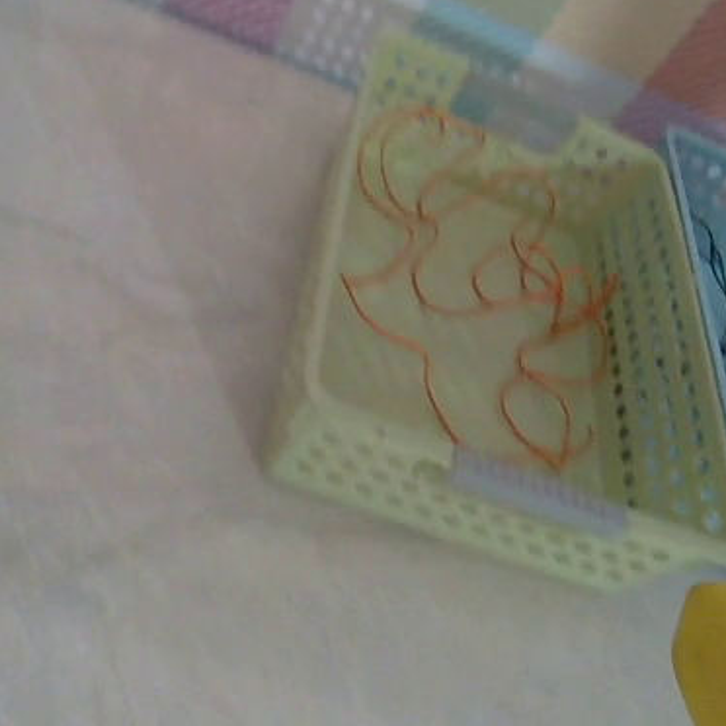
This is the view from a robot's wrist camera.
the pale green basket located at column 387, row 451 lateral offset from jaws - 0.04m right
the pale green basket along-axis offset from the fingertips - 0.19m
